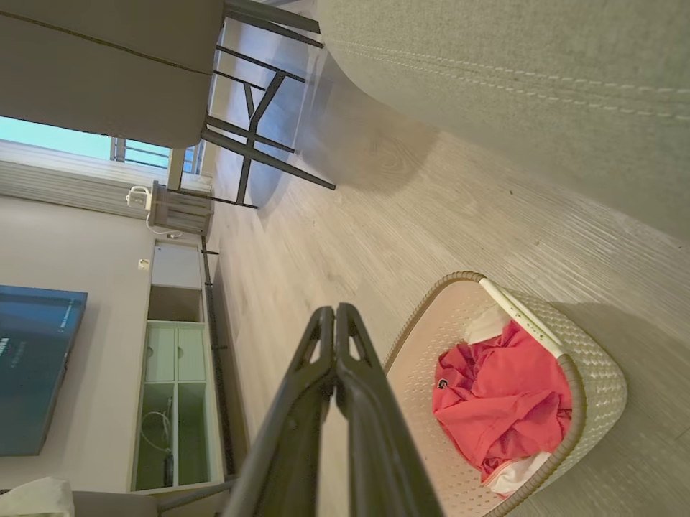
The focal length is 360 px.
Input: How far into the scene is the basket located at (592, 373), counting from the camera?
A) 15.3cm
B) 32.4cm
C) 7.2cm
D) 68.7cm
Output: B
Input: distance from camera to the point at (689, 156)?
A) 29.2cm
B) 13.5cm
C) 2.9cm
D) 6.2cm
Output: B
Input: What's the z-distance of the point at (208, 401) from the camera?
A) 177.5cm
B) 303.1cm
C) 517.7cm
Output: A
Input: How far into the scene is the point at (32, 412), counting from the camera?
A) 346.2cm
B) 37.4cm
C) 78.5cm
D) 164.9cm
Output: D
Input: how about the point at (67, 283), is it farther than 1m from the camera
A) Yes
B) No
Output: A
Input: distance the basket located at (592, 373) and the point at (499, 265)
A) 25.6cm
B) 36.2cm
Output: A
